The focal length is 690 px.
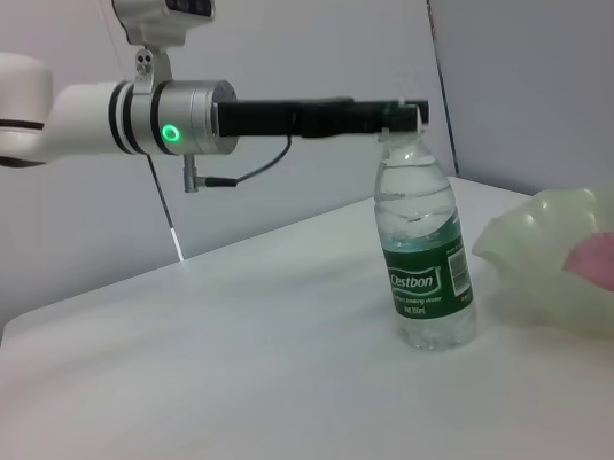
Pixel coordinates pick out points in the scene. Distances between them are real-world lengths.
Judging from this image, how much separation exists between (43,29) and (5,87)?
29.0 cm

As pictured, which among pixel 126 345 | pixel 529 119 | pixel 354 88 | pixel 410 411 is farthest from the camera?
pixel 354 88

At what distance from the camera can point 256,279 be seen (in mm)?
756

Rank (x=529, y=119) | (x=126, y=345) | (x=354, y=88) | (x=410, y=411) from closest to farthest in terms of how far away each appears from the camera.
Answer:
(x=410, y=411)
(x=126, y=345)
(x=529, y=119)
(x=354, y=88)

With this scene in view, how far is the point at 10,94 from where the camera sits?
525 mm

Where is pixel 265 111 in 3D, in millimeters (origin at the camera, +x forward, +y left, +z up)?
(497, 29, 84)

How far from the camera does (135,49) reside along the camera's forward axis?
821mm

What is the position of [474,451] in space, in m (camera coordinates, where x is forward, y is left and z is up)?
(0.394, -0.095, -0.126)

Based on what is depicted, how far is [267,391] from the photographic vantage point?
0.516 meters

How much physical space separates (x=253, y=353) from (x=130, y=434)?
0.119 meters

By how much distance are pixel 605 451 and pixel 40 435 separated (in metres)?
0.401

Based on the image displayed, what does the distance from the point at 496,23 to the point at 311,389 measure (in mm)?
491

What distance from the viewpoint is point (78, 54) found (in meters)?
0.798

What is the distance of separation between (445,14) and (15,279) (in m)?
0.617

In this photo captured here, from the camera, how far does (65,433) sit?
53.3 cm

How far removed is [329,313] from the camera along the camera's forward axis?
0.621 metres

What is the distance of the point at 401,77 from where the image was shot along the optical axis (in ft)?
3.040

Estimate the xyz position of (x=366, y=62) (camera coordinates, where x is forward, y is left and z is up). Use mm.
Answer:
(907, -78, 218)

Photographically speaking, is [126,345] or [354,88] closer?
[126,345]

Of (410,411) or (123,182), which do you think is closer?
(410,411)

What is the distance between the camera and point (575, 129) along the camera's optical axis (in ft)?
2.321

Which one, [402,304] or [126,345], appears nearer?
[402,304]

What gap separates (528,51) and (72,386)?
1.840 feet
